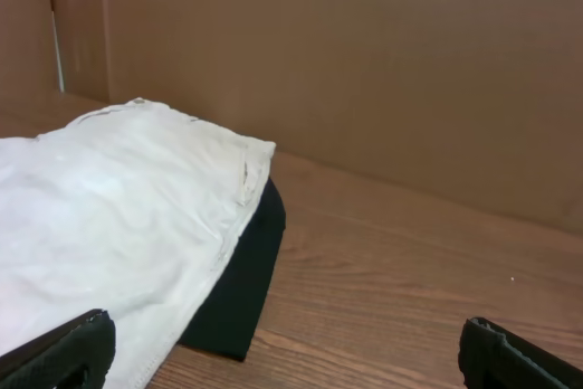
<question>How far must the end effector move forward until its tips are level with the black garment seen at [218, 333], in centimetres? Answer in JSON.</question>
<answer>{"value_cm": 13.9}</answer>
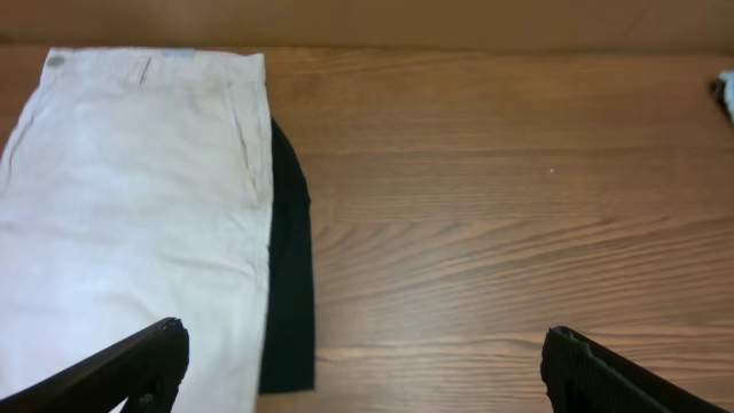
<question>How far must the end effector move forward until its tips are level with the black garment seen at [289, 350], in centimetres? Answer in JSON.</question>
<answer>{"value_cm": 18.1}</answer>
